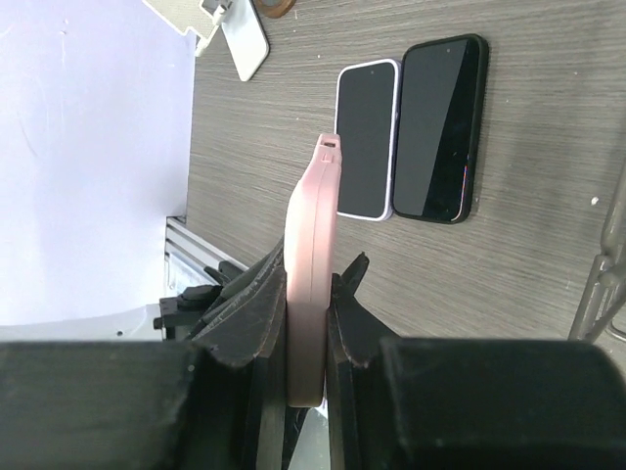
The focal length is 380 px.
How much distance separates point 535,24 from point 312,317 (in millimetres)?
286

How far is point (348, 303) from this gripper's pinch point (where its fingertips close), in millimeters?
46

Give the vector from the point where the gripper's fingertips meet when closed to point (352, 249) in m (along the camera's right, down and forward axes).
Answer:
(0.044, -0.002, 0.262)

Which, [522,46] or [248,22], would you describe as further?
[248,22]

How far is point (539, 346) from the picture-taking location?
1.30 inches

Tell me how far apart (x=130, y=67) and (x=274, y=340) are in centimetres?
67.5

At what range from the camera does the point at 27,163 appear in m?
0.561

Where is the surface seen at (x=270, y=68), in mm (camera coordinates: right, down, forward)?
(-55, -210, 481)

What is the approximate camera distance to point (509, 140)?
288 millimetres

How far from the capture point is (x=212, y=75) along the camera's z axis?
1.910ft

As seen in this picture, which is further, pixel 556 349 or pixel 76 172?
pixel 76 172

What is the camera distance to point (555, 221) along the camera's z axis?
0.271 m

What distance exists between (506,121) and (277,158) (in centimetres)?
27.7

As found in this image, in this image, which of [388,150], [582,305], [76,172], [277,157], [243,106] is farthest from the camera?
[76,172]

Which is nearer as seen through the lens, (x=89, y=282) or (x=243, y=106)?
(x=243, y=106)

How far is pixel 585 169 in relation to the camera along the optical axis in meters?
0.256

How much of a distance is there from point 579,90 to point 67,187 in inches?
26.45

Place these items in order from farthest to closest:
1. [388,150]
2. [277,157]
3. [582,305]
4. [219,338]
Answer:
[277,157]
[388,150]
[582,305]
[219,338]

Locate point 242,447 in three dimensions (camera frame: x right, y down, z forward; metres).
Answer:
(-0.012, 0.036, 0.063)

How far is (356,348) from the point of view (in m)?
0.074

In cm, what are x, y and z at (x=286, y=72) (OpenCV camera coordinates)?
(-3.4, -19.6, 46.2)

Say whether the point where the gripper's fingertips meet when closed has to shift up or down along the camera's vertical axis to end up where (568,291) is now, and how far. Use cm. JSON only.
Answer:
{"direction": "down", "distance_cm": 2.2}

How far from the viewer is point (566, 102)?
0.260 metres

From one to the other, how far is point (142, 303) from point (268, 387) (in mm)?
763

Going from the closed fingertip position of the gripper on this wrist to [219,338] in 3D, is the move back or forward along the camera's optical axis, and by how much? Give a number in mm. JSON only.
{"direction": "back", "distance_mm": 70}

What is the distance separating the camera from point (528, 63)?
0.900 ft

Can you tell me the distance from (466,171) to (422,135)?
52mm
